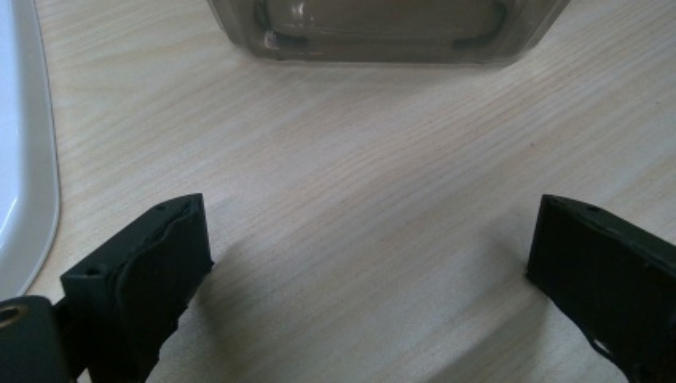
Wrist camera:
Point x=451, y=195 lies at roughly 111 mm from the camera.
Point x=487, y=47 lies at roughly 136 mm from the camera.
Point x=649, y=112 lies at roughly 123 mm from the camera.
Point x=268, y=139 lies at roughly 122 mm from the camera.
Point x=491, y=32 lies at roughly 139 mm from the camera.
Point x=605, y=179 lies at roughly 112 mm from the camera.
